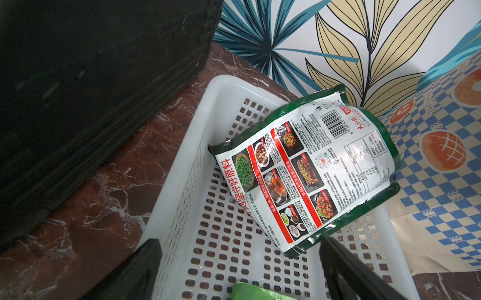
1. Need the left-right offset of the white perforated basket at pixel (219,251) wrt the fingertips. Give it in centimeters. Just the number. Positive means right.
-2.5
2. Along the gripper's pointing direction, how far is the fingertip plane from the white perforated basket? Give it in centimeters. Just the number.
6.8
3. Tell me whether the jaws would still fall short of the green packet at pixel (309,167) once pushed 5 cm along their axis. (yes/no)
yes
4. Tell me the sideways offset of the green packet at pixel (309,167) relative to the end effector. Give it in centimeters. Just the number. Count right as positive.
8.9
5. From the gripper's perspective, how far above or below its aim is the white perforated basket? Give it in centimeters. Just the number. Count down as positive.
10.9
